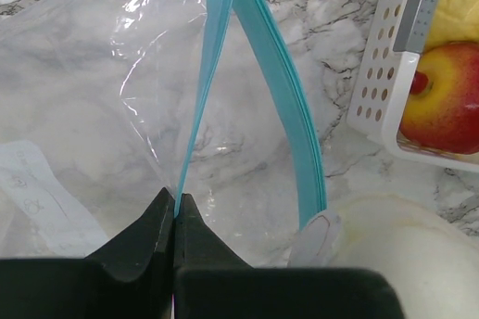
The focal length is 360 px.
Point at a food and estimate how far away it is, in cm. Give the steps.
Location: (444, 110)
Edges: (442, 46), (442, 149)
Size in pixels = 149 - 46 = 103 px
Real size ~ 6.7 cm
Distance = focal length * real size / size in pixels = 360 * 6.7 / 103 = 23.4 cm
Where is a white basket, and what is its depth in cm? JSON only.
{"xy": [378, 70], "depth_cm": 26.4}
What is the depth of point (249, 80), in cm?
29.7
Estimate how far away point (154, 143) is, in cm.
31.1
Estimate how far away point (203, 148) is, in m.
0.308
